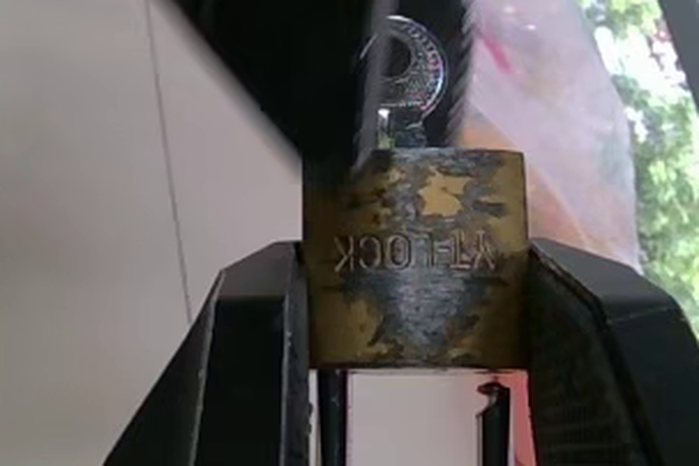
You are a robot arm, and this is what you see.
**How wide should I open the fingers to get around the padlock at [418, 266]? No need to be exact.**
23 mm wide.

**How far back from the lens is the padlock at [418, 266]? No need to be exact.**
The camera is 95 mm from the padlock at [418, 266].

